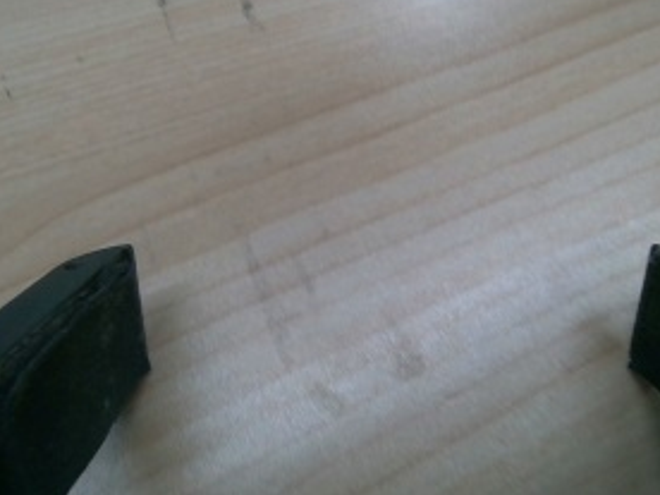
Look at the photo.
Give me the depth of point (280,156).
11.5 centimetres

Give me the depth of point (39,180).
11.3 centimetres

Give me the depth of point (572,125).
11.8 centimetres

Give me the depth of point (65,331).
6.5 centimetres

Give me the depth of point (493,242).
10.6 centimetres

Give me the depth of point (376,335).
9.8 centimetres

